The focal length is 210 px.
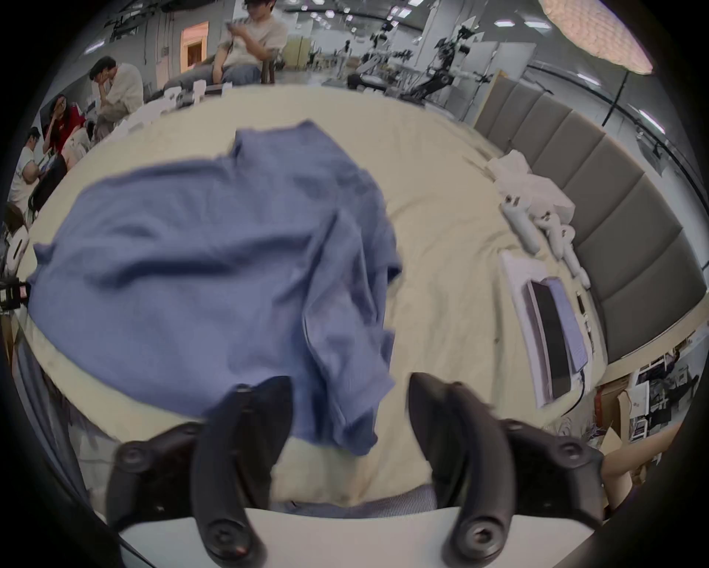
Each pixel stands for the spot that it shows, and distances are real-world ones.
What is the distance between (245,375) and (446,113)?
2887 mm

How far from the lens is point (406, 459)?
0.116 metres

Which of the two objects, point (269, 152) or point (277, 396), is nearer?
point (277, 396)

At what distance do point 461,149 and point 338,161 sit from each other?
1.410ft

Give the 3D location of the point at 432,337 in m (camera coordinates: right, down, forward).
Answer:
(0.067, 0.046, 0.172)

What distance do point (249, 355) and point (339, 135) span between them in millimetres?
387

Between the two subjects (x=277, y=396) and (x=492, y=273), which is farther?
(x=492, y=273)

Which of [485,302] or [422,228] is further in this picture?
[422,228]

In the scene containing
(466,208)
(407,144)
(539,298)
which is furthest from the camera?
(407,144)

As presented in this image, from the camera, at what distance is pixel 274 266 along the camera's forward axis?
0.164 metres

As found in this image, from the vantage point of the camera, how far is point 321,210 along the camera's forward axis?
0.681 feet

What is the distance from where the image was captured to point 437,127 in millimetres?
538

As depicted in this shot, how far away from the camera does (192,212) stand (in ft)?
0.581

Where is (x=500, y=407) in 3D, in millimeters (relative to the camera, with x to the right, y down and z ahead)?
(139, 117, 146)

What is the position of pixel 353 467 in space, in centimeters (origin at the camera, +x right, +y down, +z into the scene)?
(-0.1, 12.5, 10.8)

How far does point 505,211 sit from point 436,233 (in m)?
0.223

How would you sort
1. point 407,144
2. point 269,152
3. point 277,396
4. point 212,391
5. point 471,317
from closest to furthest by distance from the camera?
point 277,396 → point 212,391 → point 471,317 → point 269,152 → point 407,144

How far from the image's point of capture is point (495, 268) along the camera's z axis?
0.238 m

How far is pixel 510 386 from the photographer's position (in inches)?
6.24

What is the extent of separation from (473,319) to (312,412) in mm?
170

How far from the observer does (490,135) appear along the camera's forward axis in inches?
25.34

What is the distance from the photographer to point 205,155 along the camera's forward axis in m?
0.239

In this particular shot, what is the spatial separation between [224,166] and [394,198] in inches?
9.25
